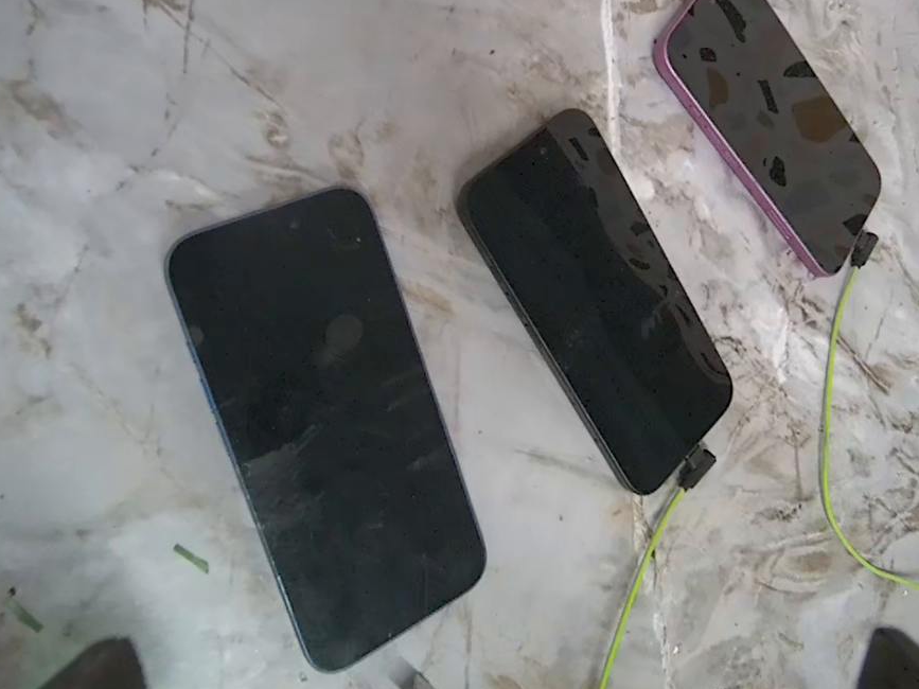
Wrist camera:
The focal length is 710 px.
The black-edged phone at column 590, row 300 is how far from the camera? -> Around 29.2 centimetres.
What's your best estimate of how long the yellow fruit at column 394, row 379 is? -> I can't tell, because I don't see any yellow fruit.
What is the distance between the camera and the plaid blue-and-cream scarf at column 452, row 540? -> I can't answer that: there isn't a plaid blue-and-cream scarf in the photo.
